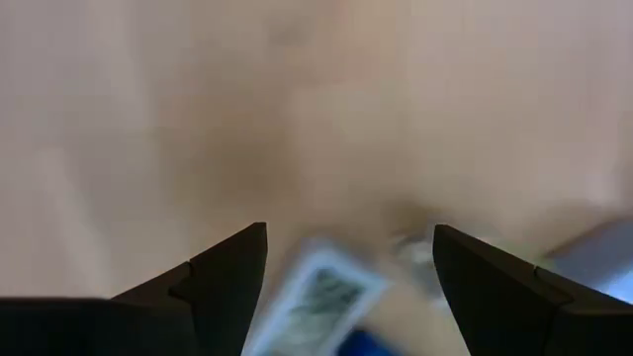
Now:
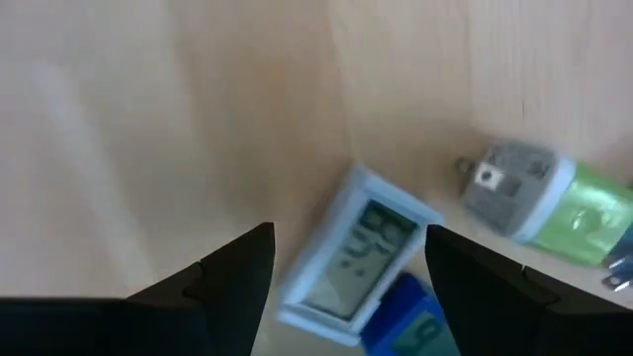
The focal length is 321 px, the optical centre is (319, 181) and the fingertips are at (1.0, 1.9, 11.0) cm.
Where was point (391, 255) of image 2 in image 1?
[340, 313]
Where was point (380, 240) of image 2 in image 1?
[332, 301]
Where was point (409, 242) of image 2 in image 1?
[358, 301]
